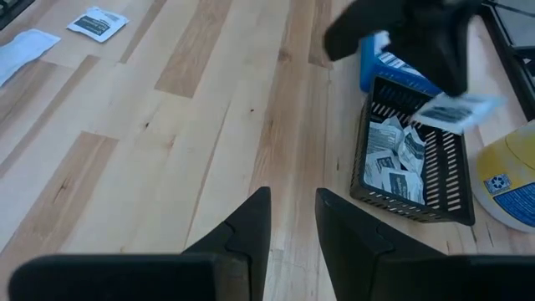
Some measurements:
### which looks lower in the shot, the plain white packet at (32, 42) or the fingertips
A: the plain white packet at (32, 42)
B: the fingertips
B

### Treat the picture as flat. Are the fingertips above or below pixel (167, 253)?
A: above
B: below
A

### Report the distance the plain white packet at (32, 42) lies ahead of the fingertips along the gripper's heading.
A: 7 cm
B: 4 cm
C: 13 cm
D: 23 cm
D

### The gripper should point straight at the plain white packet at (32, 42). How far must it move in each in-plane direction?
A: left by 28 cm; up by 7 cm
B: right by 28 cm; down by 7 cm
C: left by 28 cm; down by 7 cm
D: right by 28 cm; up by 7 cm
A

